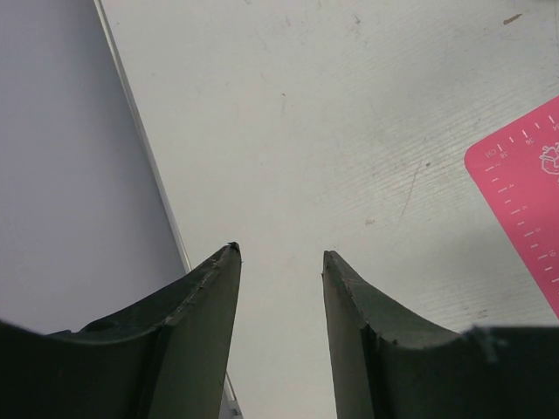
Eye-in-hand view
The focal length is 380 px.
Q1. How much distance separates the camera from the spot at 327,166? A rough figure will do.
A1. 360 millimeters

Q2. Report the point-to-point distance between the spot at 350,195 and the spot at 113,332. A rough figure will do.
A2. 299 millimeters

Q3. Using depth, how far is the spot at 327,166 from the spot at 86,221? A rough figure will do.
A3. 271 millimeters

